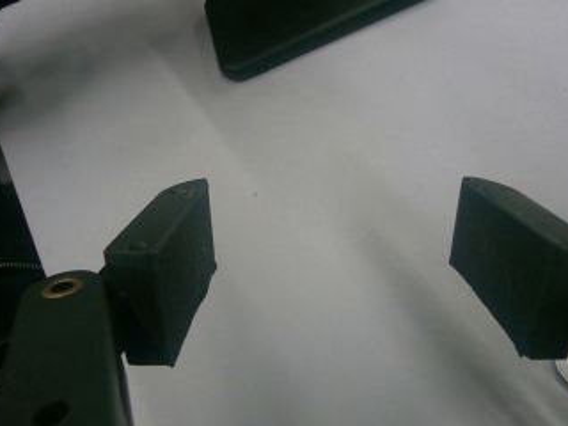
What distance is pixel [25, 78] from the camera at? 0.300 meters
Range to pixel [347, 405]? 0.138 meters
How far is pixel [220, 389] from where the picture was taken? 0.156 meters
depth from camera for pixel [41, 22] 0.328 meters
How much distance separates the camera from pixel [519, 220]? 0.076 meters
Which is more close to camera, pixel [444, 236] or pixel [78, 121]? pixel [444, 236]
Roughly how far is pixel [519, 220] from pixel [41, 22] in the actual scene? 0.387 meters
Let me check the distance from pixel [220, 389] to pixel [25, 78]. 0.281 meters
